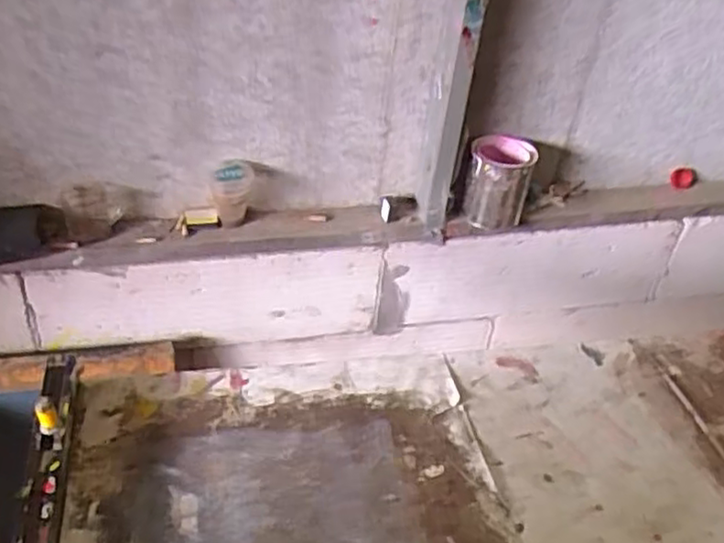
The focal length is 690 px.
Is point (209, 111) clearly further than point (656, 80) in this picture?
No

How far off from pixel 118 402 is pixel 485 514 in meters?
0.350

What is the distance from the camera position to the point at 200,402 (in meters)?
0.656

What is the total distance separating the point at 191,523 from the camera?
0.562m

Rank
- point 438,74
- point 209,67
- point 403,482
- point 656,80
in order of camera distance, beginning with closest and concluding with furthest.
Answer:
1. point 403,482
2. point 209,67
3. point 438,74
4. point 656,80

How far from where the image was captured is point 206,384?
2.207 feet

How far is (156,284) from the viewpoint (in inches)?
44.04

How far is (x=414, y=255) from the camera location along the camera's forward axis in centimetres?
124.3

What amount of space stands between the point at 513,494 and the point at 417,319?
730 millimetres

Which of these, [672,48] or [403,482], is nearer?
[403,482]

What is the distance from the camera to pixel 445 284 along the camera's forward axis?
4.297 feet

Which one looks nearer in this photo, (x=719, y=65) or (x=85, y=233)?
(x=85, y=233)

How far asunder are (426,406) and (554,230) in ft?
2.366

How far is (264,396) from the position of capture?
2.206 feet

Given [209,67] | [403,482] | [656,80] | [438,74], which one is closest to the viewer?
[403,482]

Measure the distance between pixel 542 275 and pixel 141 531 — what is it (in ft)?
3.236

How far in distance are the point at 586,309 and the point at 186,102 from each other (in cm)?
88.3

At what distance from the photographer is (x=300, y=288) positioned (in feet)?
4.021

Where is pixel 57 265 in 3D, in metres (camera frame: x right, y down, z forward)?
(-0.484, -0.010, 1.075)

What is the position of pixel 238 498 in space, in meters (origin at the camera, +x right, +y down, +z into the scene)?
(-0.105, 0.193, 0.583)

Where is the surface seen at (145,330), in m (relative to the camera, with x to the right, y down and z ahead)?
(-0.367, 0.100, 1.159)

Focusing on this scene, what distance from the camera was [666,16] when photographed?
1214mm

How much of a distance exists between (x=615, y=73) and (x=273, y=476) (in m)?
0.985
